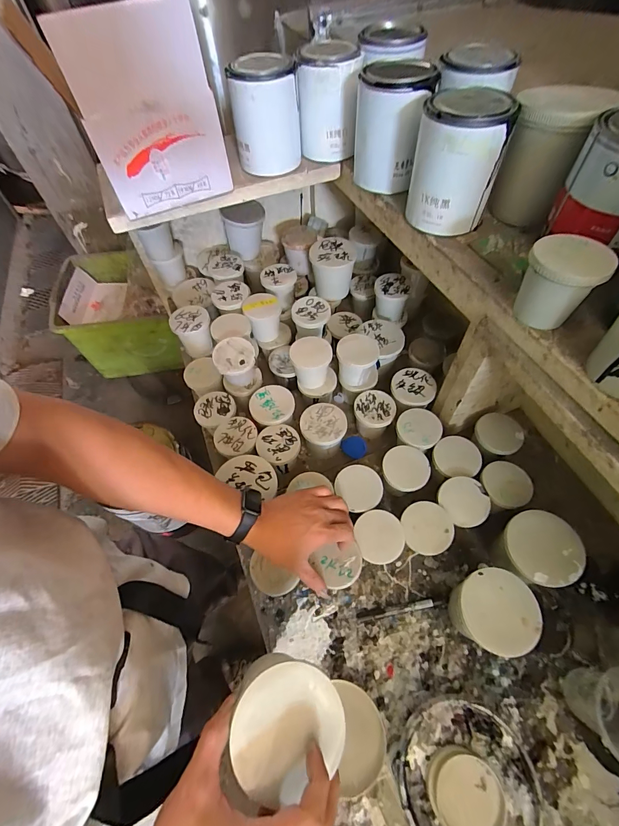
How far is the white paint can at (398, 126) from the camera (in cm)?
52.7
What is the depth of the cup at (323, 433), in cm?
64.0
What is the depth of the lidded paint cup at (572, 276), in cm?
37.3
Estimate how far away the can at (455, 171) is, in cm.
46.3
